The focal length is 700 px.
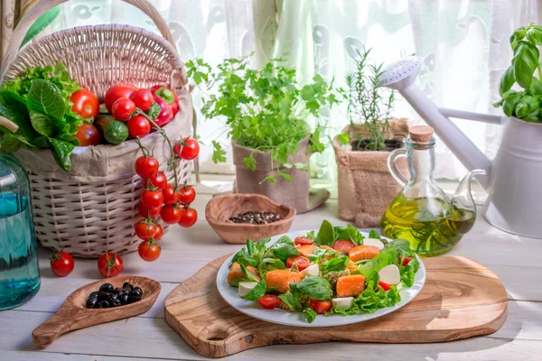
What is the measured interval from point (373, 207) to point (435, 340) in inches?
18.9

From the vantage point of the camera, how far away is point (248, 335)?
109 centimetres

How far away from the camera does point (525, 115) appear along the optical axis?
4.51 ft

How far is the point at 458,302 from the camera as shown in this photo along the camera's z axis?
117 centimetres

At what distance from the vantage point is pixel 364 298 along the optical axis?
1.08 m

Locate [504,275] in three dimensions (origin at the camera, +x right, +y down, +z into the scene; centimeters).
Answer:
(44, 18, 132)

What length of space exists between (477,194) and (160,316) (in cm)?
88

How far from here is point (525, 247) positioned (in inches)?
55.8

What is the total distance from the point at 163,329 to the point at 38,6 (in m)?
0.71

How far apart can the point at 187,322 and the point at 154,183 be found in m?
0.30

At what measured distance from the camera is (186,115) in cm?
145

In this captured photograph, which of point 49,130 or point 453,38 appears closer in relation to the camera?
point 49,130

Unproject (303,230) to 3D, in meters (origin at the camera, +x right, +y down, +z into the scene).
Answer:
(0.07, 0.10, 1.40)

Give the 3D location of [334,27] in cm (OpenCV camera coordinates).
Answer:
(15, -37, 168)

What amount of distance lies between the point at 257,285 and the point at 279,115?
1.65ft

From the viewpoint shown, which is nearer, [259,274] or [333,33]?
[259,274]

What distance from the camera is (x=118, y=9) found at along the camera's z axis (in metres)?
1.78

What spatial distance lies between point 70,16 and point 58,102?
2.28ft

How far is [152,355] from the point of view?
3.60 feet

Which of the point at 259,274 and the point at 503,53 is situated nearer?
the point at 259,274

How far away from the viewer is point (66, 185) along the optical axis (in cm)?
131
